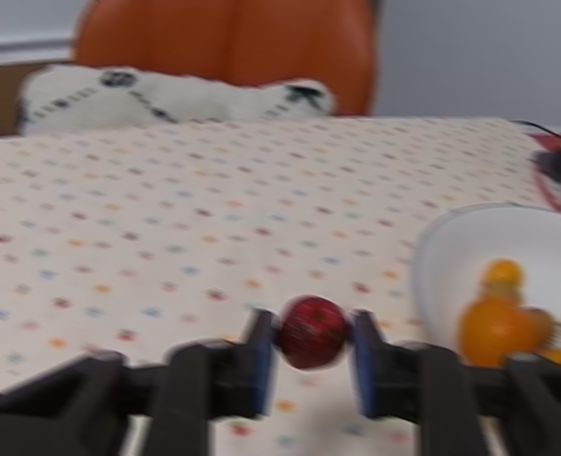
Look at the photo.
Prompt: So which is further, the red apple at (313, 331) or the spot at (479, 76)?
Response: spot at (479, 76)

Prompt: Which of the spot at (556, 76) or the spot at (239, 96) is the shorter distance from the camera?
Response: spot at (239, 96)

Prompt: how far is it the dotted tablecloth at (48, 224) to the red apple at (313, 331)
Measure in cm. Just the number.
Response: 24.7

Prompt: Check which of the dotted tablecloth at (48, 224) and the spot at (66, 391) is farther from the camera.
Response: dotted tablecloth at (48, 224)

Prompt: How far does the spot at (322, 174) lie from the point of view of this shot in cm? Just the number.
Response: 41.9

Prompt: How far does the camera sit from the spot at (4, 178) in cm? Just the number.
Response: 36.2

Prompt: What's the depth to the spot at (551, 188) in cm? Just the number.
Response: 44.8

